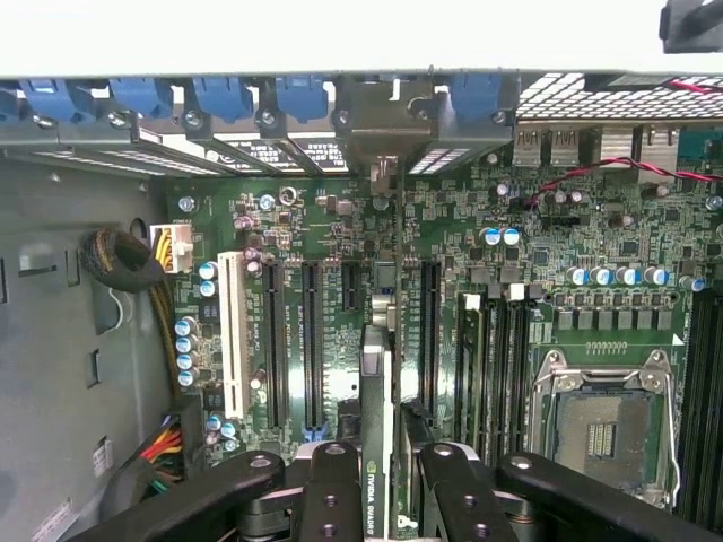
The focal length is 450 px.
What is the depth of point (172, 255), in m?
0.21
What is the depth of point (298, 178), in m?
0.23
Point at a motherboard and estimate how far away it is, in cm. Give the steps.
Position in the image: (533, 309)
Endpoints: (175, 287), (688, 336)
Size in pixels = sqrt((688 - 175)**2 + (336 - 287)**2) = 515 px
True size ~ 27.4 cm
Distance = focal length * true size / size in pixels = 450 * 27.4 / 515 = 23.9 cm
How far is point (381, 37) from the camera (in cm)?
7.6
